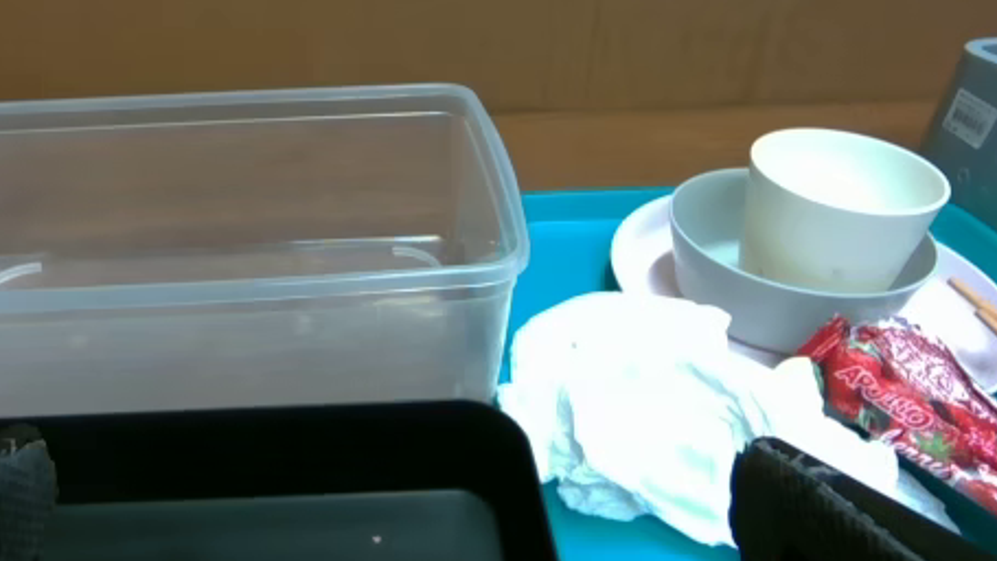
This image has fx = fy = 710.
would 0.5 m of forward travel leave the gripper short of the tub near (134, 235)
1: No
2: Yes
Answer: 1: No
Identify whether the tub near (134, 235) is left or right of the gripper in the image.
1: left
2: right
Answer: 1: left
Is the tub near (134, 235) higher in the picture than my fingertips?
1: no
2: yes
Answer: 2: yes
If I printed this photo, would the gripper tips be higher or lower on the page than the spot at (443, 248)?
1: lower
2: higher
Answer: 1: lower
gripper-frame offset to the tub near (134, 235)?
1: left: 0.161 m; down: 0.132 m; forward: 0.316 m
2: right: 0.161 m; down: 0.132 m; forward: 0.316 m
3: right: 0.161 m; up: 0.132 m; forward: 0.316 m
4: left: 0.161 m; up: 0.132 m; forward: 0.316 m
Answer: 1: left: 0.161 m; down: 0.132 m; forward: 0.316 m
